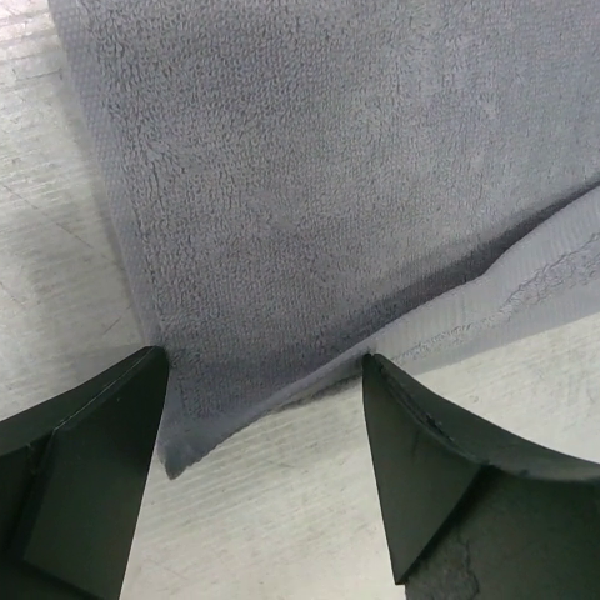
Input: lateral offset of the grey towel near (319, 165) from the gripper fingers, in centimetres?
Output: 1.6 centimetres right or so.
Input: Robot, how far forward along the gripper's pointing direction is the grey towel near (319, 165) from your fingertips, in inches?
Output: Still 1.6 inches.
